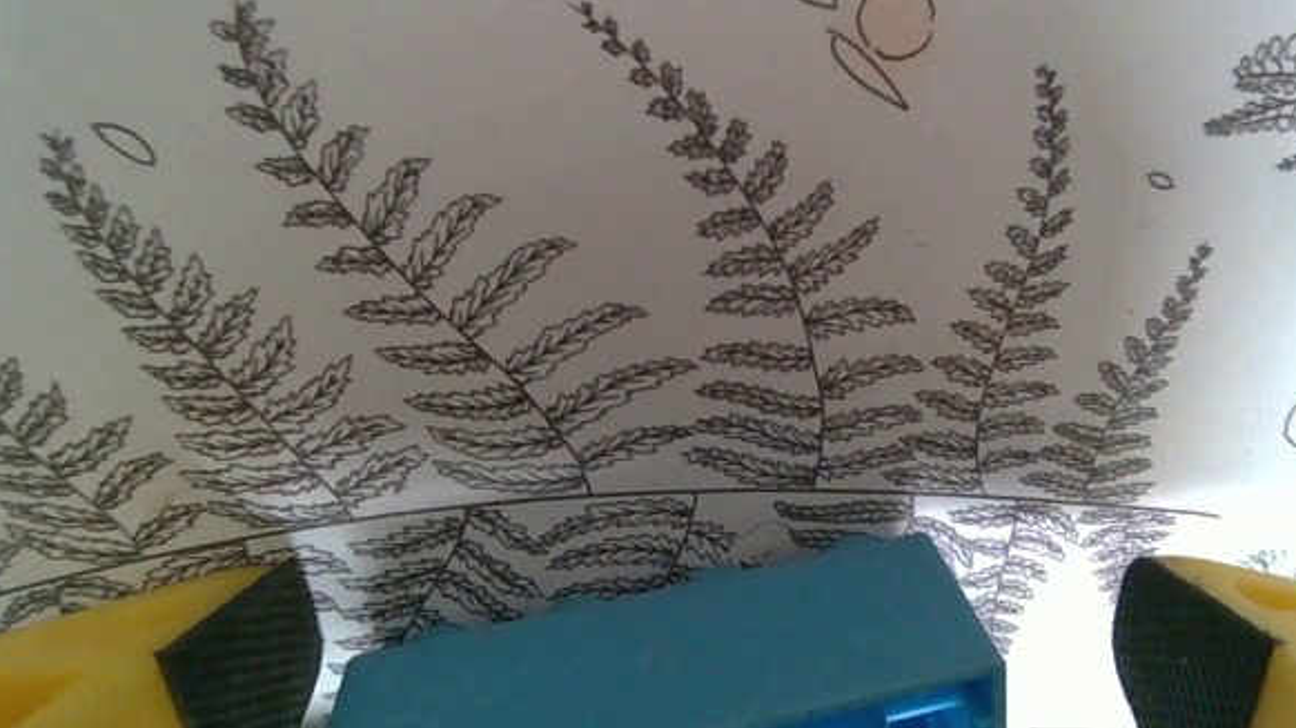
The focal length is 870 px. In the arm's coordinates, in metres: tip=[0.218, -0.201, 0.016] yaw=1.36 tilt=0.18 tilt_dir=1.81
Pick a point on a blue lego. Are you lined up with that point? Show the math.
Blue lego: at (646, 686)
Where the gripper would land: (712, 601)
Error right in the picture ~ -0.009 m
Error up in the picture ~ -0.001 m
Picture right, in the arm's axes = (cos(yaw), sin(yaw)) = (cos(1.36), sin(1.36)) = (0.209, 0.978)
Picture up, in the arm's axes = (-sin(yaw), cos(yaw)) = (-0.978, 0.209)
Move = error right * picture right + error up * picture up = -0.009 * (0.209, 0.978) + (-0.001) * (-0.978, 0.209) = (-0.001, -0.009) m
New position = tip + move = (0.218, -0.201) + (-0.001, -0.009) = (0.217, -0.210) m
Length of the move = sqrt((-0.001)**2 + (-0.009)**2) = 0.009 m
Lined up (within 0.02 m)? 0.009 < 0.02, so yes
